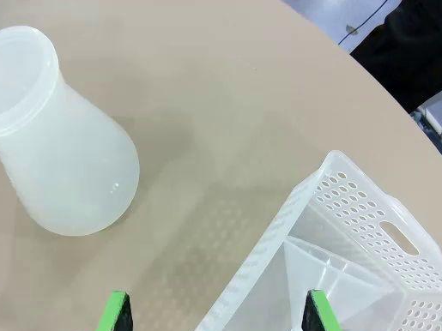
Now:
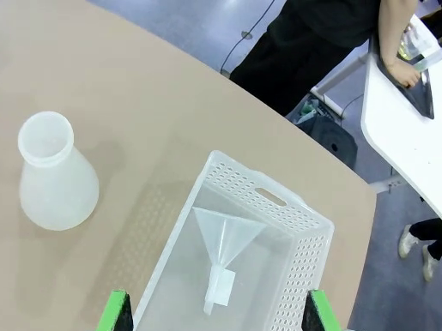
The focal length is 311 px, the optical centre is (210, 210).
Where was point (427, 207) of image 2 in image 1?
out of view
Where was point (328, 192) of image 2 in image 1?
out of view
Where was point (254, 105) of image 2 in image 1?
[381, 99]
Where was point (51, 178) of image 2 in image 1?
[18, 161]
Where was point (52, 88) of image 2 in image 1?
[101, 31]
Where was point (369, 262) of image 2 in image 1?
hidden
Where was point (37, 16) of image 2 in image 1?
out of view
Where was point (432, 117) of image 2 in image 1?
out of view
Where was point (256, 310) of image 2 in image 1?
out of view
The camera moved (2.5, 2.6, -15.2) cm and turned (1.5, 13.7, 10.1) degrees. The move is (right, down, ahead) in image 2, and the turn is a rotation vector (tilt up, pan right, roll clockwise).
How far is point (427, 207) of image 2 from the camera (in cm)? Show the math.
In image 1: out of view, so can't triangulate
Depth by eye ≈ 213.4 cm
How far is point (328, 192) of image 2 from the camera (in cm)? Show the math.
In image 1: out of view, so can't triangulate
Depth by eye ≈ 54.7 cm
